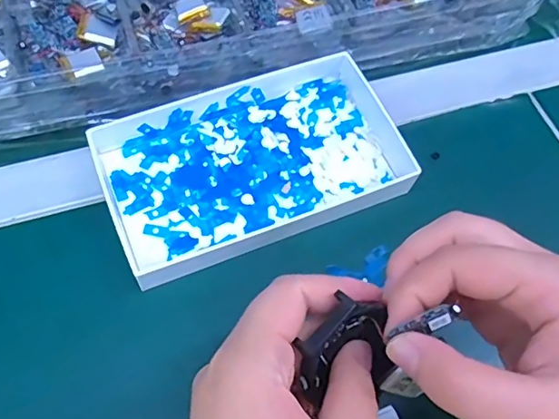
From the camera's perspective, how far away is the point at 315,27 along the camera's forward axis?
34.4 centimetres

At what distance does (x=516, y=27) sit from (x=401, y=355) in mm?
302

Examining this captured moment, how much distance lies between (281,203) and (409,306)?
0.136m

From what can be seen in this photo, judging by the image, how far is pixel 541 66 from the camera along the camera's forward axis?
1.323ft

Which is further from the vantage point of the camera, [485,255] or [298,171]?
[298,171]

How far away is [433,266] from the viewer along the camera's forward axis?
0.203m

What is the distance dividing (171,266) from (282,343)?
12.8 centimetres

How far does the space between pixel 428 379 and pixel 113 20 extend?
0.276 meters

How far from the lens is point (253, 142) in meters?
0.338

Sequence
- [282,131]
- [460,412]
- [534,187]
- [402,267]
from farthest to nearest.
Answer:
1. [534,187]
2. [282,131]
3. [402,267]
4. [460,412]

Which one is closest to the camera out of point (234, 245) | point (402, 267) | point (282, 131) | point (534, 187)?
point (402, 267)

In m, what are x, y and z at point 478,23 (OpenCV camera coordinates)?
(0.141, -0.132, 0.386)

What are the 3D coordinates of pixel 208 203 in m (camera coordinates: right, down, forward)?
(-0.043, -0.004, 0.320)

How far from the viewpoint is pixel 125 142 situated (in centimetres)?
32.9

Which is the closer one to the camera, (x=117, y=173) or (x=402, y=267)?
(x=402, y=267)

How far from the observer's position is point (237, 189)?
32.4 centimetres

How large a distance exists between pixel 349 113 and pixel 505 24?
0.140 meters

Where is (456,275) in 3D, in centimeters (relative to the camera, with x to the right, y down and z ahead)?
(6.5, 2.4, 19.9)

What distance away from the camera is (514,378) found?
0.183 meters

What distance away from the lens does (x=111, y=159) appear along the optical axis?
32.6cm

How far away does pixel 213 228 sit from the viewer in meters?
0.313

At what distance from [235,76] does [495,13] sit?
0.619ft

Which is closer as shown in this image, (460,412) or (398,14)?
(460,412)
